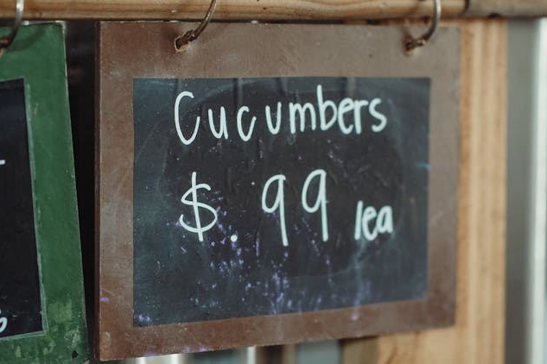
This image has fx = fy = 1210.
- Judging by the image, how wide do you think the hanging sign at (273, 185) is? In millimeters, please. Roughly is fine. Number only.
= 280
